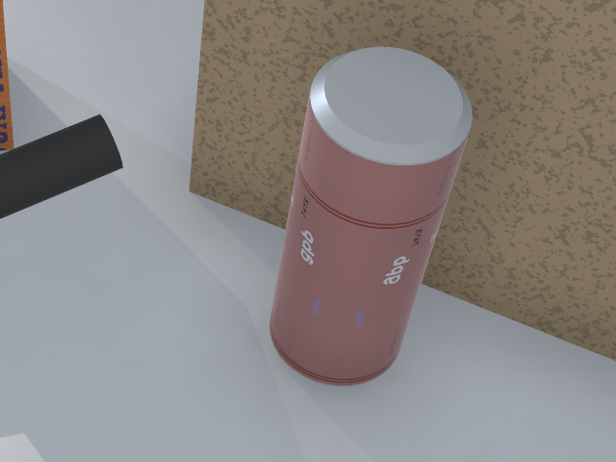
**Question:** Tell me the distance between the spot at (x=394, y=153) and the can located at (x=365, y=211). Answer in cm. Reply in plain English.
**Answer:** Around 2.7 cm, point to point.

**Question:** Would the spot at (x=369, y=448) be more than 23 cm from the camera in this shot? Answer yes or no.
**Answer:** Yes.

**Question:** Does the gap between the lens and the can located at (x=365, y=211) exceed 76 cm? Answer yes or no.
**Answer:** No.

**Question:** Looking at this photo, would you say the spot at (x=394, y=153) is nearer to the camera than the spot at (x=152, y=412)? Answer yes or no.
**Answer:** Yes.

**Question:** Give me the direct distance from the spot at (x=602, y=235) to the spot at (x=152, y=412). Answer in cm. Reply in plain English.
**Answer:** I'd say 18.0 cm.

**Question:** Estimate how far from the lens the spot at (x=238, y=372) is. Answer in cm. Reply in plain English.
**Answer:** Somewhere near 48.3 cm.

